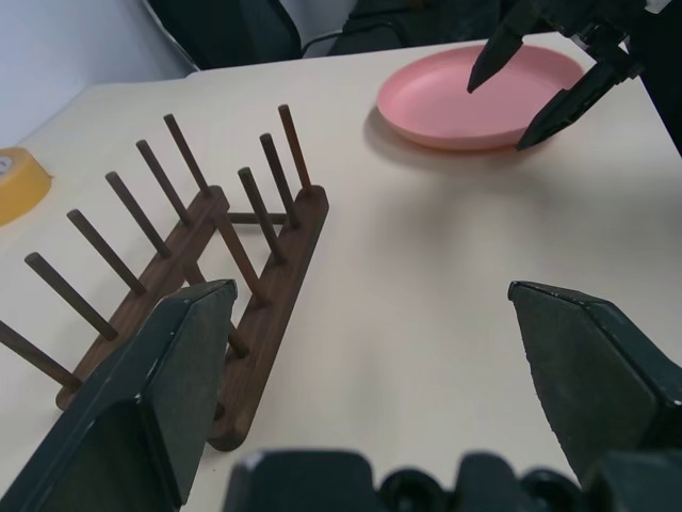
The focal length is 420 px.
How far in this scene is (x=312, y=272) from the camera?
29.8cm

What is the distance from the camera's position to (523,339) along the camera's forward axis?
0.330ft

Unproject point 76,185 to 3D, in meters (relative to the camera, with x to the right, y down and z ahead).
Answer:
(-0.296, -0.085, 0.469)

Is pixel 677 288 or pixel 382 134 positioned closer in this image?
pixel 677 288

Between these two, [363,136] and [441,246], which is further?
[363,136]

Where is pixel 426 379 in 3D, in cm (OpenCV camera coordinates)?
(4.7, 6.4, 22.6)

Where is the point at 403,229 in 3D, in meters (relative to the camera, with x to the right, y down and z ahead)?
(0.047, -0.022, 0.310)

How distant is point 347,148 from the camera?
40.1 cm

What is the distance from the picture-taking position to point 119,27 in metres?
0.749

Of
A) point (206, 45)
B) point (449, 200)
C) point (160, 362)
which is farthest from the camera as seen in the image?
point (206, 45)

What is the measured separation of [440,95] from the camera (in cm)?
43.2

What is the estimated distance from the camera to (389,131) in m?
0.406

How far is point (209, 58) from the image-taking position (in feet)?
2.631

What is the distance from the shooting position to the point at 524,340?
0.327 feet

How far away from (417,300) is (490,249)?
6.4 centimetres

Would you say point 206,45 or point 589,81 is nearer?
point 589,81

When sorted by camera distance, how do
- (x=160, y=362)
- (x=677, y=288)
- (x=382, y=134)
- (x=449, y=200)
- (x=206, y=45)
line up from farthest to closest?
(x=206, y=45)
(x=382, y=134)
(x=449, y=200)
(x=677, y=288)
(x=160, y=362)

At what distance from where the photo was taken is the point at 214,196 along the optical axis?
364 millimetres

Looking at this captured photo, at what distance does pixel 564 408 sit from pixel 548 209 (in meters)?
0.243

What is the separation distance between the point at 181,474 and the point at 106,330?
231mm

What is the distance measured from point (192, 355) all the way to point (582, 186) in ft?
1.016

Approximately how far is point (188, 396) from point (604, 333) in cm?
7.2

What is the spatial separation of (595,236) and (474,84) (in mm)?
155
